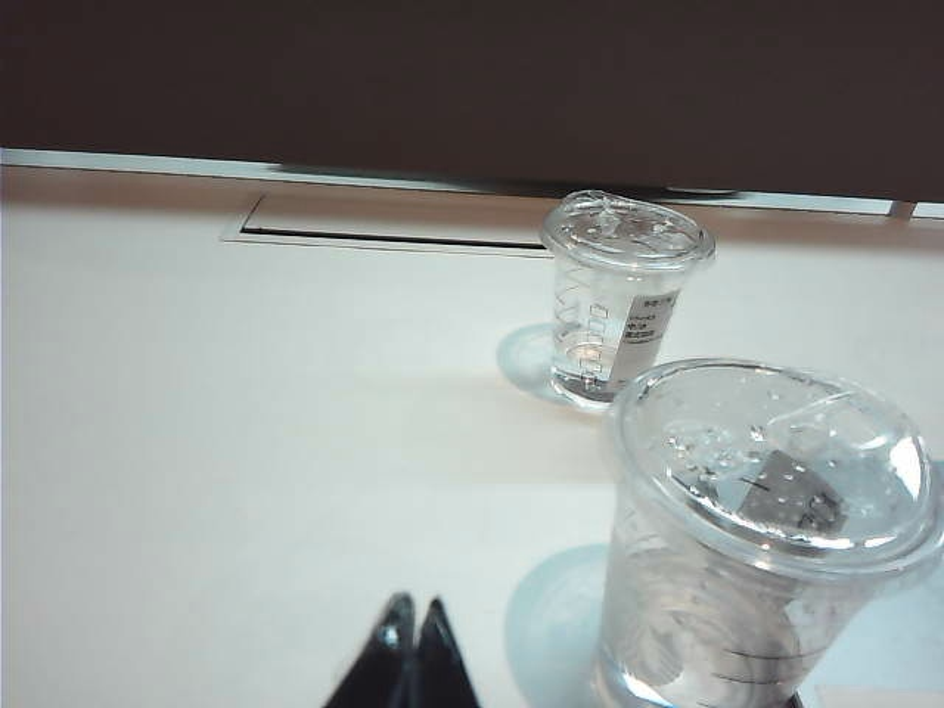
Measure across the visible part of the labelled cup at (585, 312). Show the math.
Actual size ≈ 12.1 cm
Edges: (550, 375), (649, 204)
Apparent size = √((649 - 550)² + (375 - 204)²) = 198 px
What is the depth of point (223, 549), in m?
0.305
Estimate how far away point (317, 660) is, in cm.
26.5
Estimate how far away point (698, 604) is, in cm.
19.1
